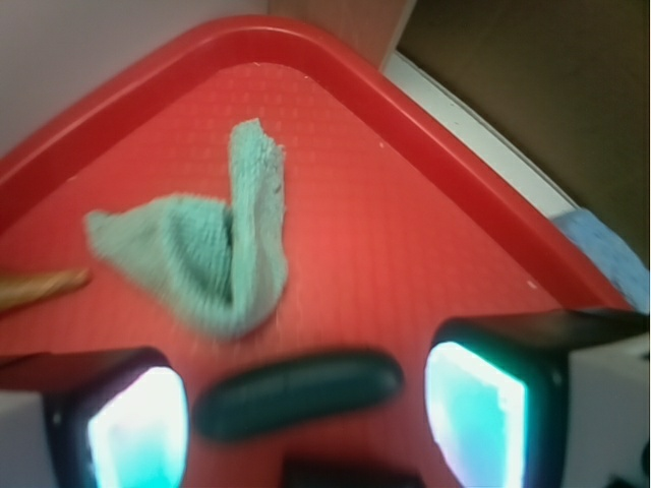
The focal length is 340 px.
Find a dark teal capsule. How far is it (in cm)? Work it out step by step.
Location: (297, 392)
Opposite edges: (194, 418), (398, 365)
Apparent span = sqrt((398 - 194)^2 + (418 - 365)^2) = 211 px
Real span ≈ 7.1 cm
Distance = focal length * real span / apparent span = 340 * 7.1 / 211 = 11.4 cm
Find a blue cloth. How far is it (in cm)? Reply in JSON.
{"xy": [219, 255], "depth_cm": 10.2}
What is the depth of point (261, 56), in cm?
17.1
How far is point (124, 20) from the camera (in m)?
0.131
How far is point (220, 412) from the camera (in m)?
0.106
